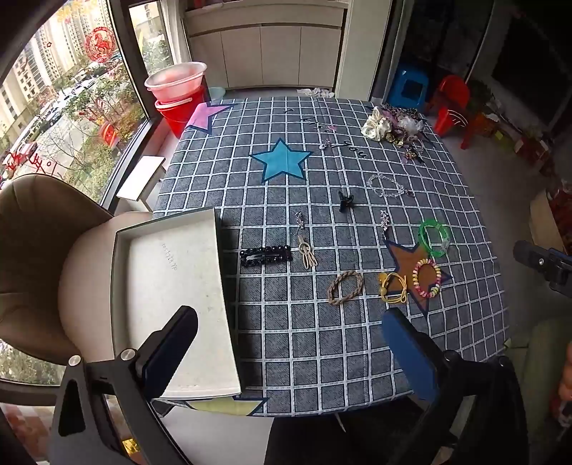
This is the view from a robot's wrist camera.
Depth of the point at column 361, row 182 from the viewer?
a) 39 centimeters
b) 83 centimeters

a) 39 centimeters

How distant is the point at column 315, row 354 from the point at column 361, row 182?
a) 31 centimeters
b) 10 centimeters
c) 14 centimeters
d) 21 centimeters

a) 31 centimeters

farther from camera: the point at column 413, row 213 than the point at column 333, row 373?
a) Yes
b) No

a) Yes

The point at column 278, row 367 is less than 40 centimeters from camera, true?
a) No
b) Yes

b) Yes

